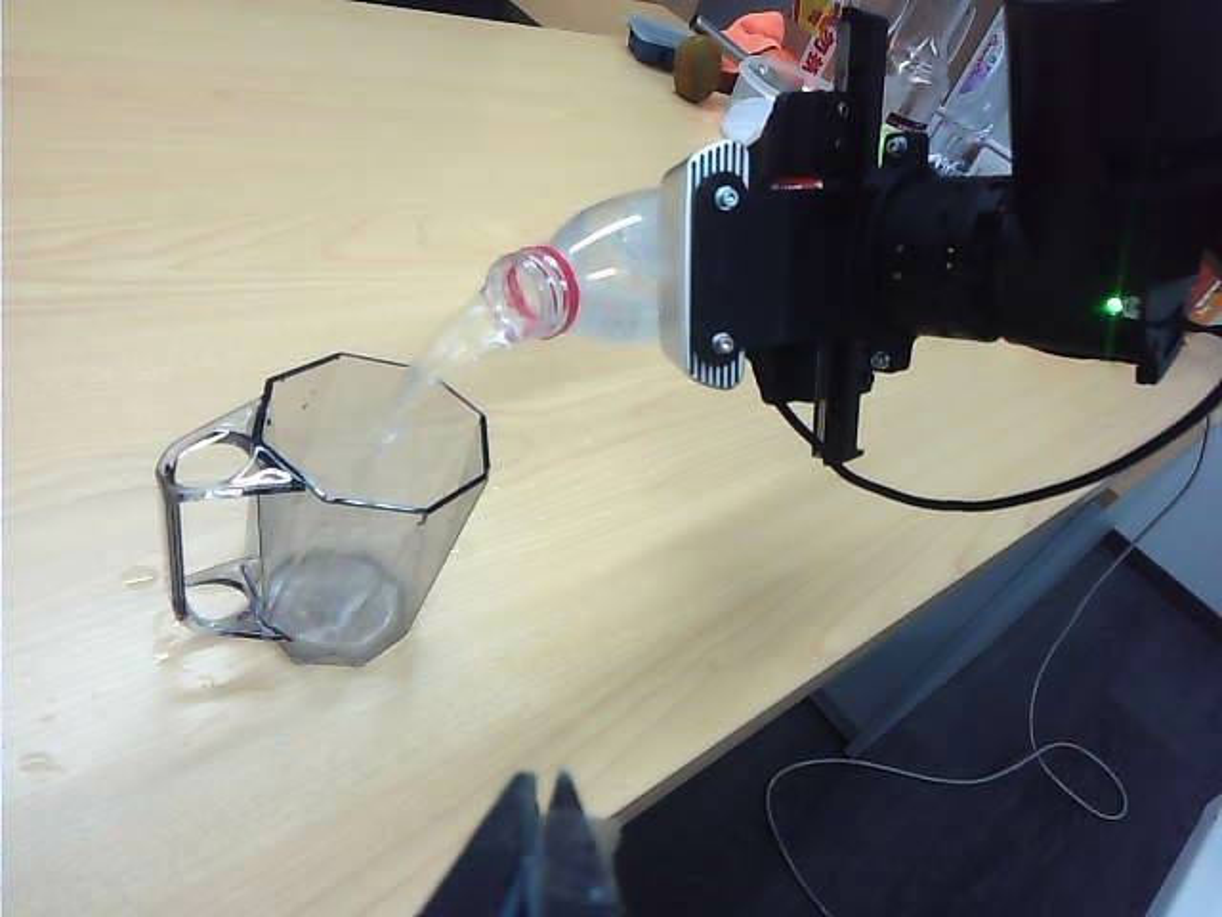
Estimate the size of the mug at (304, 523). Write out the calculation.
Physical size ≈ 11.2 cm
Edges: (266, 638), (360, 357)
Apparent size = √((360 − 266)² + (638 − 357)²) = 296 px
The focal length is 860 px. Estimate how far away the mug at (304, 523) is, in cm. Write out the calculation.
Distance = focal length × physical size ÷ apparent size = 860 × 11.2 ÷ 296 = 32.5 cm
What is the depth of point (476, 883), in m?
0.079
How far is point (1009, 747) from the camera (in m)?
1.615
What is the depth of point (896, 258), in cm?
30.7
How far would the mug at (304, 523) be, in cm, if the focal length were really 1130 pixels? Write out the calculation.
Distance = focal length × physical size ÷ apparent size = 1130 × 11.2 ÷ 296 = 42.8 cm
